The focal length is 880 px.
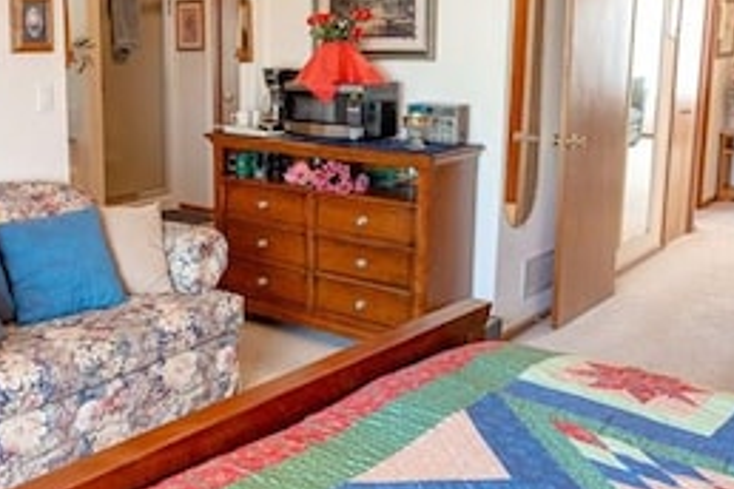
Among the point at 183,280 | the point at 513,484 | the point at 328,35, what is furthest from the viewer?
the point at 328,35

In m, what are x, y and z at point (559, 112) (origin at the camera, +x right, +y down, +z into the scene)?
(0.88, -0.64, 4.28)

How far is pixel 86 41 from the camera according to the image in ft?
17.4

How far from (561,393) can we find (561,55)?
262cm

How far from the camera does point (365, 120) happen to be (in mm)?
4162

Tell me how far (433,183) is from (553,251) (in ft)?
3.52

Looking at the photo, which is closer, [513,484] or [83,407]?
[513,484]

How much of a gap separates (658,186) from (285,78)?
9.39 ft

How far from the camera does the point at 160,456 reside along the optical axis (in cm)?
151

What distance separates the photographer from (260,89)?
4.71 m

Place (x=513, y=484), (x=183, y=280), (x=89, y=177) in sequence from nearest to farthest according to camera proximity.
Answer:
(x=513, y=484)
(x=183, y=280)
(x=89, y=177)

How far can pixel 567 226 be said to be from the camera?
433 centimetres

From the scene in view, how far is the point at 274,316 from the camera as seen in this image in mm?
4262

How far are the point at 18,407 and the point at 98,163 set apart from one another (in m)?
3.55

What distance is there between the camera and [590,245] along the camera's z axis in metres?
4.63

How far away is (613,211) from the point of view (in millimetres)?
4851

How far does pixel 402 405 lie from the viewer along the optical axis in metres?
1.76

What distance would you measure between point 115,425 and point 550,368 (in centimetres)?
142

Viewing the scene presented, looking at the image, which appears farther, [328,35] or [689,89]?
[689,89]

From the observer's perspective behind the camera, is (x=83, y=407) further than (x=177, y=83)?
No

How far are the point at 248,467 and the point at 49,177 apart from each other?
2.44 meters

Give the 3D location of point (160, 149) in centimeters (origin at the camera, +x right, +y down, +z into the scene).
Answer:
(-170, -78, 695)

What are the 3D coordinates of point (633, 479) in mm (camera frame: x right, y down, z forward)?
(421, 377, 1555)
